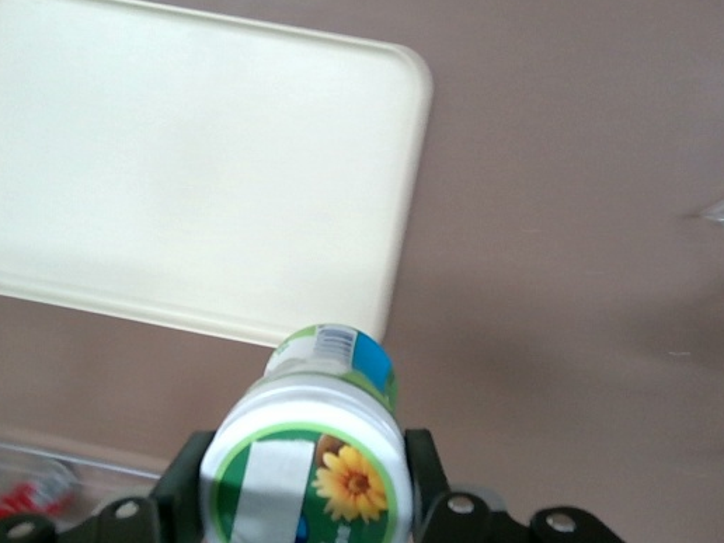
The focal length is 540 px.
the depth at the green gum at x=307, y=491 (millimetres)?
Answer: 132 millimetres
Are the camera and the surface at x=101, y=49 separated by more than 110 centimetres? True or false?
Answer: False
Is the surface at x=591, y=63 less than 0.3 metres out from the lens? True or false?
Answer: False
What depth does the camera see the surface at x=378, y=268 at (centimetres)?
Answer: 47.3 centimetres
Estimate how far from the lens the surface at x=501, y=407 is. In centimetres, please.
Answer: 50.2 centimetres
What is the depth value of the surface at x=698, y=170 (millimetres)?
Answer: 446 millimetres
